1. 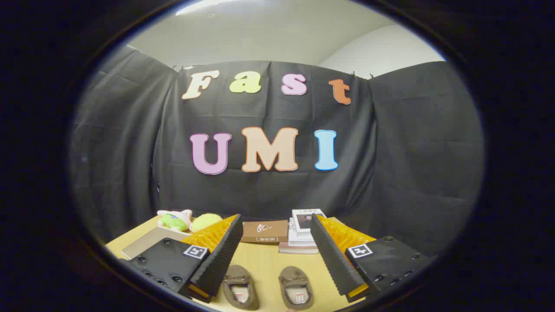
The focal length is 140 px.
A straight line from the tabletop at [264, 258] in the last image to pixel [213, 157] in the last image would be 78.5cm long.
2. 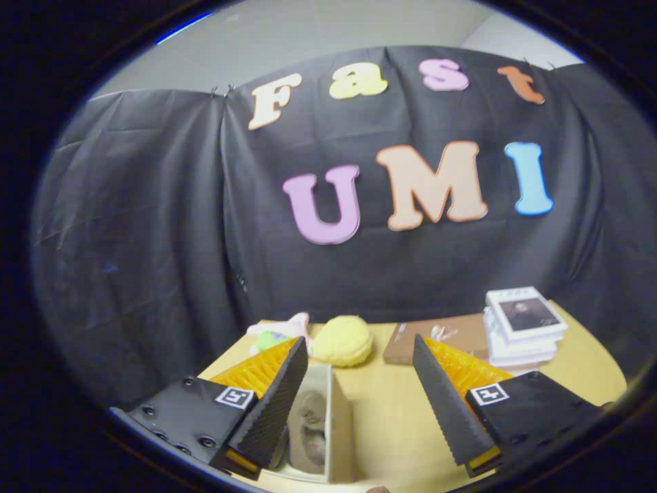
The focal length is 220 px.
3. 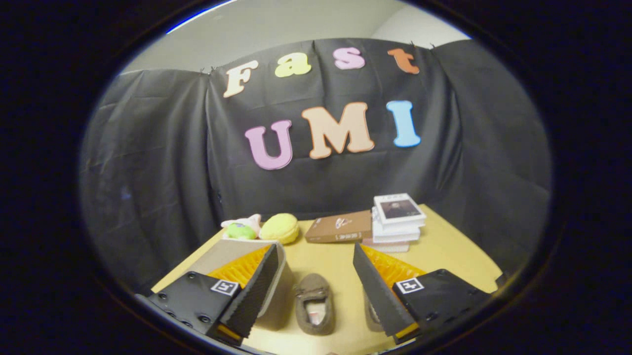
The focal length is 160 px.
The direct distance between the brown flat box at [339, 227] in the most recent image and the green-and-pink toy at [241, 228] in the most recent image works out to 43.9cm.
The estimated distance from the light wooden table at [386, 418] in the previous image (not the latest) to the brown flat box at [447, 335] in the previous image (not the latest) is 28.5cm.
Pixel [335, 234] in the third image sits 57.8cm from the camera.
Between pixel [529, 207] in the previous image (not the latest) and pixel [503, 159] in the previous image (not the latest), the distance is 23.4cm.
